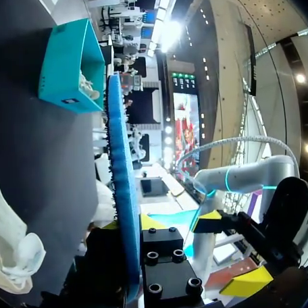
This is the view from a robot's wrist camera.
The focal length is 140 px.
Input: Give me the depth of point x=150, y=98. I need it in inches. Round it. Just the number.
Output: 259
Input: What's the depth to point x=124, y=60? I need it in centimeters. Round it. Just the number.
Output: 552
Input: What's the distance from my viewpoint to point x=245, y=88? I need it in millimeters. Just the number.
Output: 4247
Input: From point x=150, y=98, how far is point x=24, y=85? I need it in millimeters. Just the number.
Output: 6847
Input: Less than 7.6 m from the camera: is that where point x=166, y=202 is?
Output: Yes.
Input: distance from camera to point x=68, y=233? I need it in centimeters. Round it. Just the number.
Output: 44
